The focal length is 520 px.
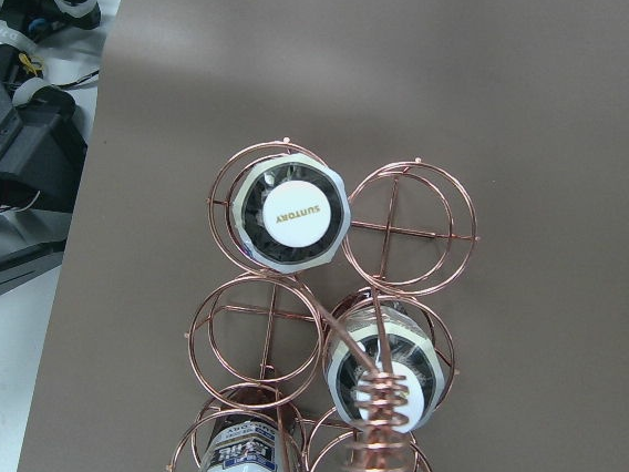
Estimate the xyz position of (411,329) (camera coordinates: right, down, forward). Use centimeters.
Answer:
(5.5, 5.3, 29.2)

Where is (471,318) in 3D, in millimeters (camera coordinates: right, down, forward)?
(137, 72, 446)

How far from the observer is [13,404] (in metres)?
0.552

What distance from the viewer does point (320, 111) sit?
0.443 m

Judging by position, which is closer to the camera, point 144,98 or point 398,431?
point 398,431

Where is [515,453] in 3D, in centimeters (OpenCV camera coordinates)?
(17.7, 19.2, 44.8)

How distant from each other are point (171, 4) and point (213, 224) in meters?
0.191

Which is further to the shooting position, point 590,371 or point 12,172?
point 590,371

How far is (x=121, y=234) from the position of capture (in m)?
0.447

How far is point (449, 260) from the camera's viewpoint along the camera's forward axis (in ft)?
1.461

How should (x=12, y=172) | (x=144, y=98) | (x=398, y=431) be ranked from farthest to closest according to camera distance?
(x=144, y=98) > (x=12, y=172) > (x=398, y=431)

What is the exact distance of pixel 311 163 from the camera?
10.22 inches

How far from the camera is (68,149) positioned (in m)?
0.476

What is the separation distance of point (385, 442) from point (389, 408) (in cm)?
1.6

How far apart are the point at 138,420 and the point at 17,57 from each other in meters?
0.375

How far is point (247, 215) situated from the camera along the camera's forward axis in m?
0.264

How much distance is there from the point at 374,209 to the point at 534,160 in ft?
0.475

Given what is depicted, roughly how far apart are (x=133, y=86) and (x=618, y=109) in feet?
1.374

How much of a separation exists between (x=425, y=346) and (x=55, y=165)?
0.357 metres

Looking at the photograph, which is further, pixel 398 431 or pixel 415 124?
pixel 415 124

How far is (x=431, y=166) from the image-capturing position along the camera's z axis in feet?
1.443

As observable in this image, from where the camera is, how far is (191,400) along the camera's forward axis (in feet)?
1.477

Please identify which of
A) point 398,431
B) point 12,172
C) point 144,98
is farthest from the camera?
point 144,98
